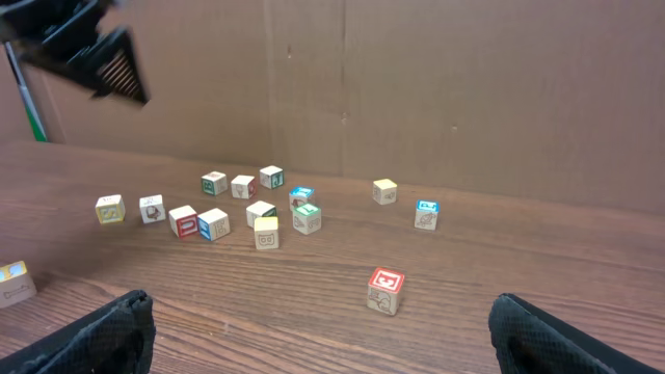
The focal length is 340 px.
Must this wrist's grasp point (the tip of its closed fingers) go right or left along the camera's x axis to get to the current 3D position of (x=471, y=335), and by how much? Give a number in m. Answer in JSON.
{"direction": "right", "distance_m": 0.133}

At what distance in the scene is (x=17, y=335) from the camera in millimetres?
313

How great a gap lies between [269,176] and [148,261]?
0.240 m

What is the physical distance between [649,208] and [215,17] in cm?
79.7

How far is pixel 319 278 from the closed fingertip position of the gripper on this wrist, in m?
0.299

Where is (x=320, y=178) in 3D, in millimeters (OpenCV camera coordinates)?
(-17, -14, 652)

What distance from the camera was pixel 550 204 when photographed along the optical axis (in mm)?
555

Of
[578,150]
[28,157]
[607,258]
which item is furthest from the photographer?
[28,157]

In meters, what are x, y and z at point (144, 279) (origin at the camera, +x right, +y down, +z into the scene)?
(-0.211, 0.108, 0.383)

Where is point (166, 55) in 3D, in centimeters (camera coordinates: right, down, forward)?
(-33.0, -26.4, 68.0)

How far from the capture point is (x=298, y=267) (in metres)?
0.405

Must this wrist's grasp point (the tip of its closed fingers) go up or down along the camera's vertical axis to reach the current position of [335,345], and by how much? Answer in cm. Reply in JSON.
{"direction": "down", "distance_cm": 10.9}

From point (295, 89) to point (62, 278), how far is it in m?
0.441

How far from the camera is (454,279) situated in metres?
0.383

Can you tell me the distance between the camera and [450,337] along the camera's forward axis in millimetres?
311

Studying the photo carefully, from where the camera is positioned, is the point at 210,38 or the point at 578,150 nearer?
the point at 578,150

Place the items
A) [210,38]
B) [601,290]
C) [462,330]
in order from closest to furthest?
[462,330] < [601,290] < [210,38]

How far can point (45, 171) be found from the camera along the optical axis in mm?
675

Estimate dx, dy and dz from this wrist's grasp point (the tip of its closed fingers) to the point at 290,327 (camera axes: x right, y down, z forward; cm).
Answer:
(-3.7, 10.1, 22.6)

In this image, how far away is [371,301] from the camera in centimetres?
34.0

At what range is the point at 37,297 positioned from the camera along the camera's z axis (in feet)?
1.170

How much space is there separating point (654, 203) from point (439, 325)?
18.26 inches

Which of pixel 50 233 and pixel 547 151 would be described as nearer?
pixel 50 233

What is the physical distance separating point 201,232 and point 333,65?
1.137ft

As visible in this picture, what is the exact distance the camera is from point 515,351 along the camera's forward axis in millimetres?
84

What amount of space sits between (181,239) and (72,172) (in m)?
0.392

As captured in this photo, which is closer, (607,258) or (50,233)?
(607,258)
